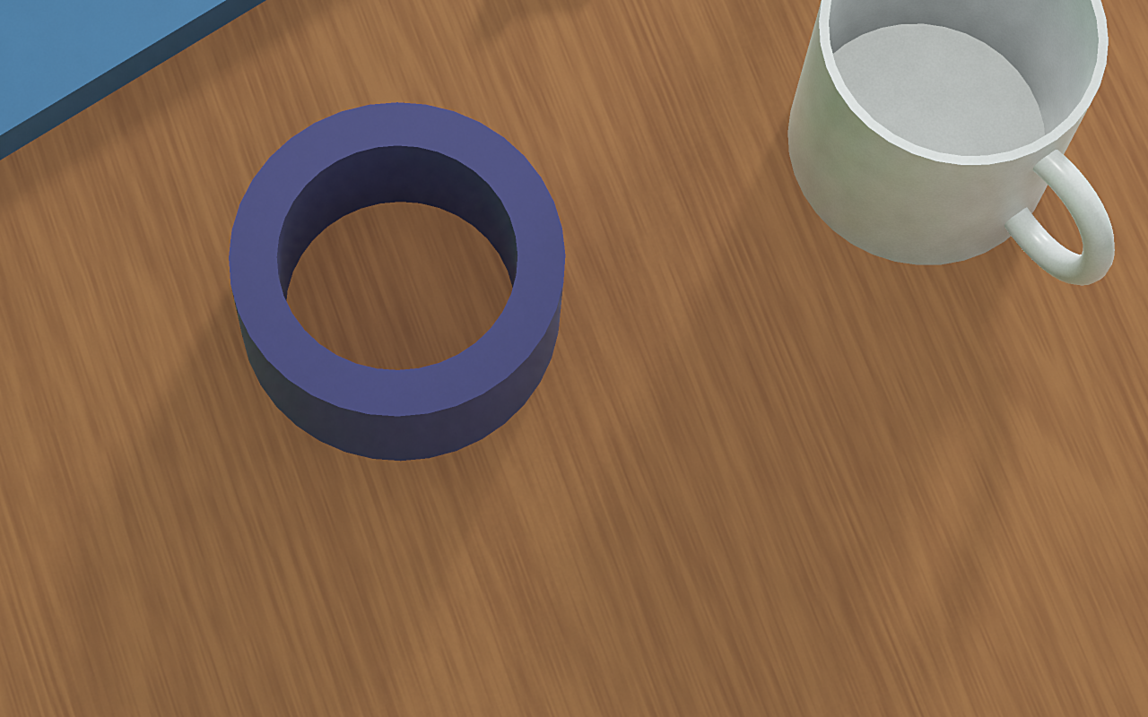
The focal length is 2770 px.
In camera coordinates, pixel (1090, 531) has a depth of 35.7 inches.
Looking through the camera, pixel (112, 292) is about 36.2 inches away.
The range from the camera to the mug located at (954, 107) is 37.4 inches.
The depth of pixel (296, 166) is 34.9 inches.
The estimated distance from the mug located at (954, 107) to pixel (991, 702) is 8.1 inches.
